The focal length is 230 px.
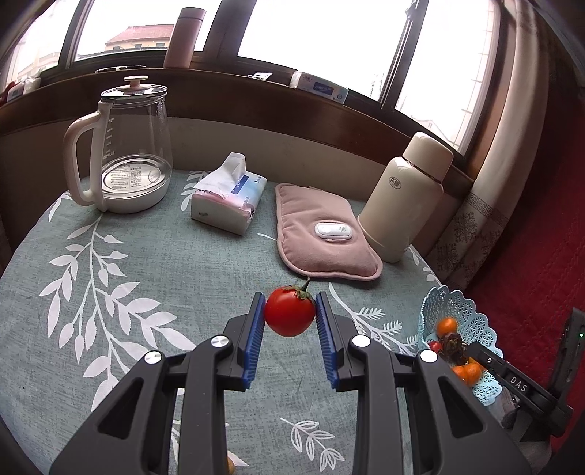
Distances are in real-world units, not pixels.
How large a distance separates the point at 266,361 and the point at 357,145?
21.82 inches

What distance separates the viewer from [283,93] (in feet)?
1.403

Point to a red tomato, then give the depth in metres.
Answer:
(289, 315), 0.106 metres

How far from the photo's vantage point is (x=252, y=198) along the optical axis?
33.8 centimetres

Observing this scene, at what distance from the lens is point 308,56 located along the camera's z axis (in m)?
0.493

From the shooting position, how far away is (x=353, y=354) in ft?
0.235

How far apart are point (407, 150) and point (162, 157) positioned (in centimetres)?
41.9

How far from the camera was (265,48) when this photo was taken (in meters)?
0.458

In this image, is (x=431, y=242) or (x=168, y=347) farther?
(x=431, y=242)

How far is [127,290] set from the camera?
0.199 m

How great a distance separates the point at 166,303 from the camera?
8.28 inches

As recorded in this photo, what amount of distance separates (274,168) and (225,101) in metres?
0.211

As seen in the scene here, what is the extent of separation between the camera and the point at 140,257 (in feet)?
0.772

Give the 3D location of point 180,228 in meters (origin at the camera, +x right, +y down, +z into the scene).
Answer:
(-0.160, -0.019, 0.301)

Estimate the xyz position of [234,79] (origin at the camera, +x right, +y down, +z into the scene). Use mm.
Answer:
(-119, -351, 384)

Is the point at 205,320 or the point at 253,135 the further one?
the point at 253,135

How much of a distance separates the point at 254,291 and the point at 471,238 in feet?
3.072

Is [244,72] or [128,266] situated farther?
[244,72]
